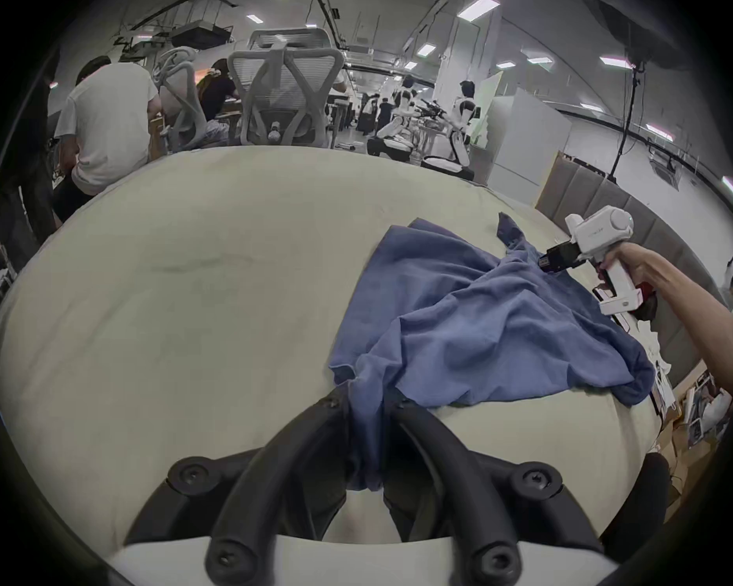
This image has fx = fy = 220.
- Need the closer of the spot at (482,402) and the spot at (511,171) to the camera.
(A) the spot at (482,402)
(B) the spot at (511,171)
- A
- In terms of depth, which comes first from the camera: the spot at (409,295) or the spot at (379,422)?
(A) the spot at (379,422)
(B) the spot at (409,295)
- A
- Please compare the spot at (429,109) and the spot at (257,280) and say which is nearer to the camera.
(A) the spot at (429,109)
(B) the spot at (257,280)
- B
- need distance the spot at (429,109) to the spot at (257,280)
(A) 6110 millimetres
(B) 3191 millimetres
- B
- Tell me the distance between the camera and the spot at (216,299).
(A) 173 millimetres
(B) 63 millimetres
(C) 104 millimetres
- A
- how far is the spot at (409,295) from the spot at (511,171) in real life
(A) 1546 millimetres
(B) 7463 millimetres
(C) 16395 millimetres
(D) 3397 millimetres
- D
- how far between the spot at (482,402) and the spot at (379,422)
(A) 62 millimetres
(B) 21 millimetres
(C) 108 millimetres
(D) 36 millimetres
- C
